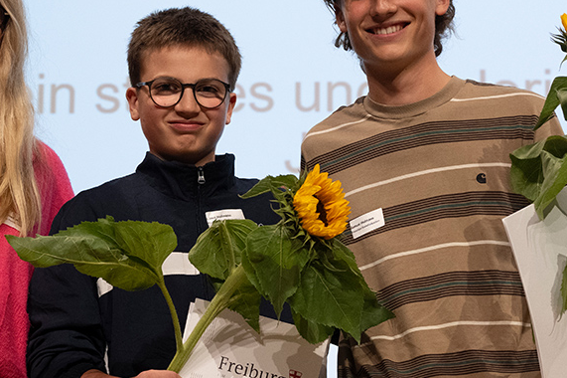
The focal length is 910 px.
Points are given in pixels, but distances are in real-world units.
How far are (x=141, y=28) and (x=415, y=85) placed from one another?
21.8 inches

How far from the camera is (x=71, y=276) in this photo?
1.54 m

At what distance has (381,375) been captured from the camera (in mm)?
1494

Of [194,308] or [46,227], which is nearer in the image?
[194,308]

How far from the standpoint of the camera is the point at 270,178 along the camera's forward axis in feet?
4.13

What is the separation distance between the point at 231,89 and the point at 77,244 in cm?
65

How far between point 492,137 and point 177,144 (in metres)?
0.55

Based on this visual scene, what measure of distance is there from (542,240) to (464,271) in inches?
6.6

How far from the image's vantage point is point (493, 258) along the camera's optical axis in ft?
4.96

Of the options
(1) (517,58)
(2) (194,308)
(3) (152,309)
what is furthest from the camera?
(1) (517,58)

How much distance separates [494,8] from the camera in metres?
2.69

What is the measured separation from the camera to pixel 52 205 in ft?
5.75

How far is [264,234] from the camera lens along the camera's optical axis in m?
1.18

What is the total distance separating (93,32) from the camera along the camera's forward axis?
106 inches

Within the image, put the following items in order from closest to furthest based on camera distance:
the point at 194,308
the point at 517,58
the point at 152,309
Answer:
the point at 194,308, the point at 152,309, the point at 517,58

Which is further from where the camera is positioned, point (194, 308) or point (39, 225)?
point (39, 225)

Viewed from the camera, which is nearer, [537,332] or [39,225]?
[537,332]

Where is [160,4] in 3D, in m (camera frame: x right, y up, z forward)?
(-0.37, 0.55, 2.71)

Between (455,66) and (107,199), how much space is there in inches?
52.5

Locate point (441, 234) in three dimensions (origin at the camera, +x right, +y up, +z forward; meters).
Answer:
(0.26, -0.07, 1.53)

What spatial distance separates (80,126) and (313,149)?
1.15m

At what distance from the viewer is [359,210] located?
5.21ft

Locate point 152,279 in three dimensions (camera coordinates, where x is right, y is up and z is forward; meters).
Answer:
(-0.18, -0.12, 1.25)
